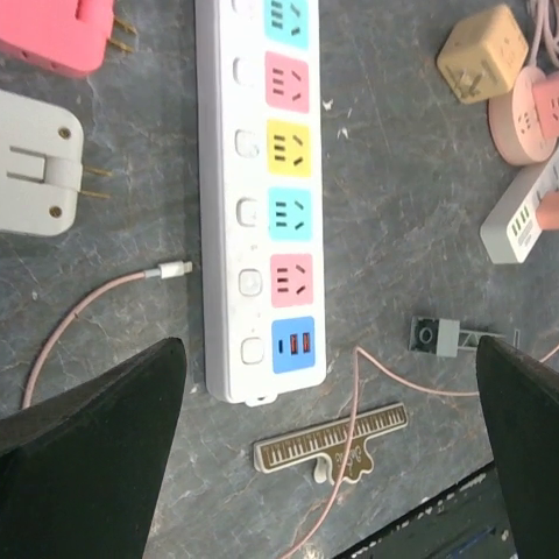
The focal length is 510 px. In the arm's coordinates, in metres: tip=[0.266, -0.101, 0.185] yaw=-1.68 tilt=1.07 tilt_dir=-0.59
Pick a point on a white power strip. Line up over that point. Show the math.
White power strip: pixel (256, 34)
Spot straight below the gripper: (128, 317)
Offset right in the picture ≈ 0.064 m
Offset up in the picture ≈ 0.170 m
Picture right, in the arm's axes = (cos(yaw), sin(yaw)) = (cos(-1.68), sin(-1.68)) = (-0.109, -0.994)
Picture up, in the arm's axes = (-sin(yaw), cos(yaw)) = (0.994, -0.109)
Move = offset right × picture right + offset up × picture up = 0.064 × (-0.109, -0.994) + 0.170 × (0.994, -0.109) = (0.162, -0.082) m
Goal = tip + move = (0.266, -0.101) + (0.162, -0.082) = (0.428, -0.183) m
Distance to move = √(0.162² + (-0.082)²) = 0.182 m
Lined up to begin with (within 0.02 m)? 0.182 ≥ 0.02, so no
